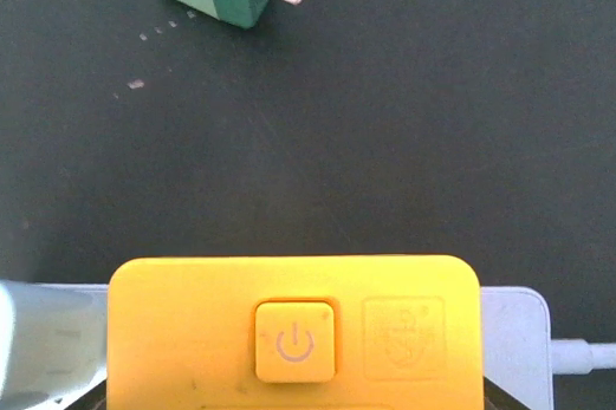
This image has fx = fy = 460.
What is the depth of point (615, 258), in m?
0.16
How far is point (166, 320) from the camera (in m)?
0.07
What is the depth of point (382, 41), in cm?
17.9
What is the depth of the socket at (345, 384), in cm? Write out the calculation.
Actual size ≈ 5.8 cm
Endpoints: (108, 384), (481, 384)
Apparent size = 481 - 108 = 373 px
Depth = focal length × actual size / apparent size = 460 × 5.8 / 373 = 7.2 cm
